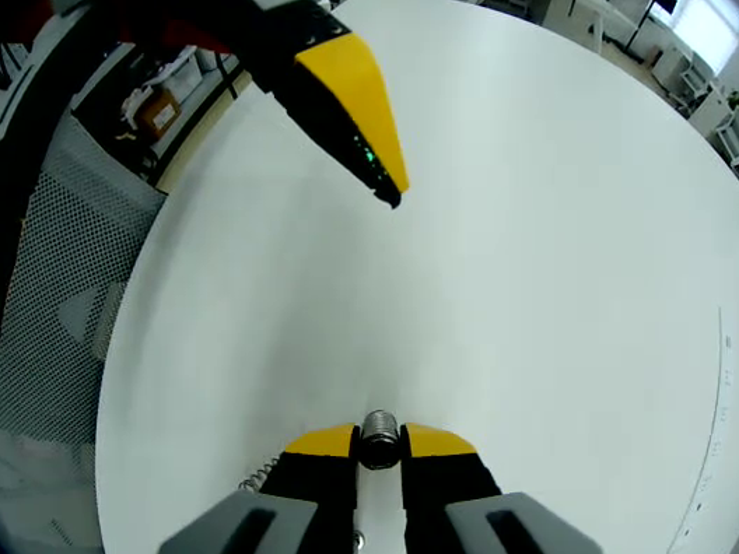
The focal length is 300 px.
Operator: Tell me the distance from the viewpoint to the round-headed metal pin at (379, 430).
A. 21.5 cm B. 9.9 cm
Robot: B. 9.9 cm
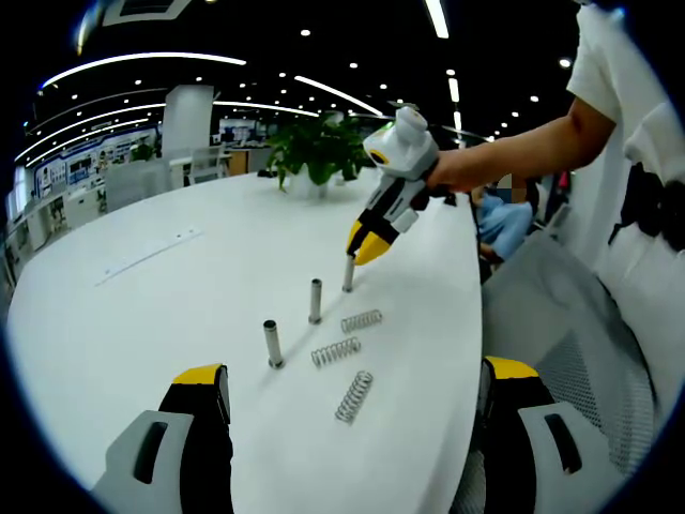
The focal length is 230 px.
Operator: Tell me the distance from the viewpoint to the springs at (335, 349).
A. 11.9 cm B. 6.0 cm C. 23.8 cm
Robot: C. 23.8 cm
